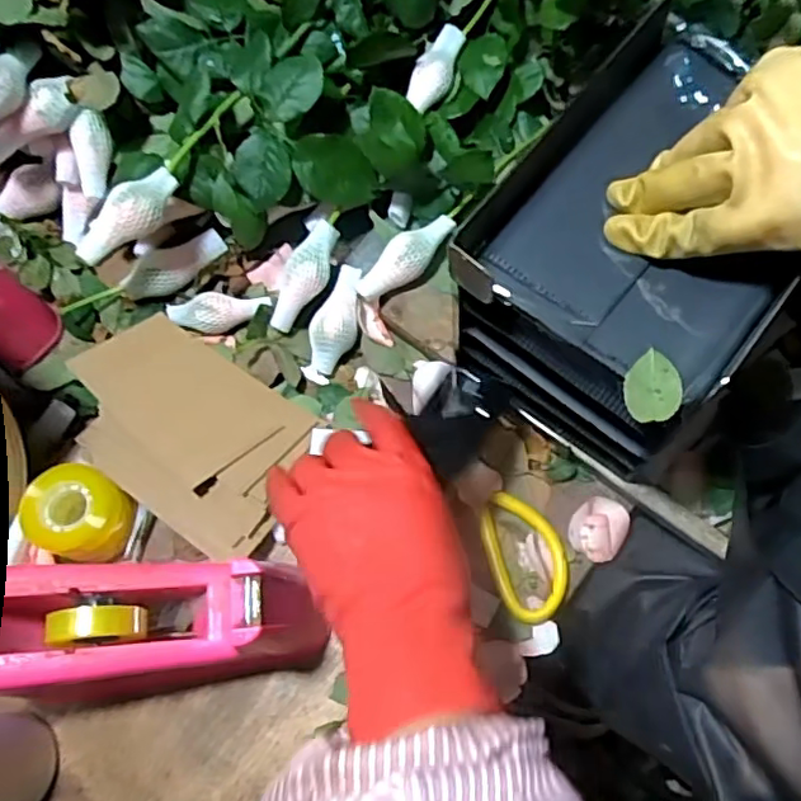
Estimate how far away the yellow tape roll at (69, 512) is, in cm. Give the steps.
Opposite edges: (18, 512), (135, 512)
Physical size ≈ 8.0 cm
Size in pixels = 135 - 18 = 117 px
Focal length ≈ 710 px
Distance = focal length · physical size / size in pixels = 710 · 8.0 / 117 = 48.5 cm
